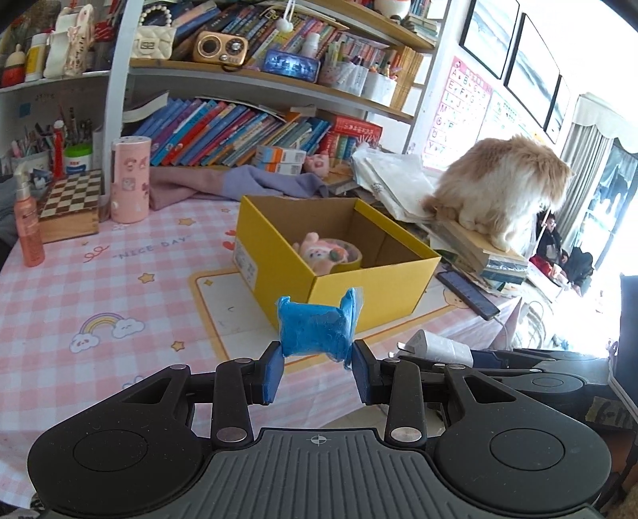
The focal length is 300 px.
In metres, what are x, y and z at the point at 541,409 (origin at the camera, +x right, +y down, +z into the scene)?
(0.059, 0.036, 0.057)

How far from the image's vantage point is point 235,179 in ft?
2.234

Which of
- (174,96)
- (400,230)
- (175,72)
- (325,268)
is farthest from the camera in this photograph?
(174,96)

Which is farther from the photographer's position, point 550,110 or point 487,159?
point 550,110

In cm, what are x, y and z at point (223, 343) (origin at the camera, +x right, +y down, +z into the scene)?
(-11.6, 8.1, 33.8)

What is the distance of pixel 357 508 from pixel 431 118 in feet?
5.362

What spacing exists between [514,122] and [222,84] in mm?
2053

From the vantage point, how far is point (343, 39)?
0.704 metres

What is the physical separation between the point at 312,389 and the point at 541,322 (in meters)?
1.557

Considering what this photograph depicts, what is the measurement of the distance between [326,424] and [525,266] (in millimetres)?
617

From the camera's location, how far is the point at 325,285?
1.005 ft

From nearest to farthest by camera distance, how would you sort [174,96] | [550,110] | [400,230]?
[400,230] → [174,96] → [550,110]

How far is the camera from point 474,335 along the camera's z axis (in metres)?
0.596

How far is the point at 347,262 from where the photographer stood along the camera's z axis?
17.83 inches

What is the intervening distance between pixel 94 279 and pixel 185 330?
0.586ft

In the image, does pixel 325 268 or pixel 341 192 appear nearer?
pixel 325 268

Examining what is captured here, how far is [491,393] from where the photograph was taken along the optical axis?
0.075m

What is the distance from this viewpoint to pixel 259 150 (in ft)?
2.536

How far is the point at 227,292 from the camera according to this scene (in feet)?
1.360

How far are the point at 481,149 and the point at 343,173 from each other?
43.5 centimetres

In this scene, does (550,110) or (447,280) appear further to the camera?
(550,110)

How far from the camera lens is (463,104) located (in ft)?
4.436

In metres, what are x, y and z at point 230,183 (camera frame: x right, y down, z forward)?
(-0.217, -0.223, 0.672)
